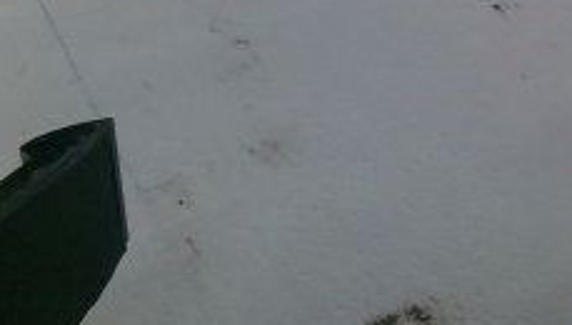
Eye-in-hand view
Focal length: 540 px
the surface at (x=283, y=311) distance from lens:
15.1 centimeters
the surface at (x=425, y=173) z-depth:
17.7 centimeters
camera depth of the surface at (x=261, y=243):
16.3 centimeters
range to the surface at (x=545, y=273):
15.5 centimeters
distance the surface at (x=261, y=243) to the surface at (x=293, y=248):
1.0 centimeters
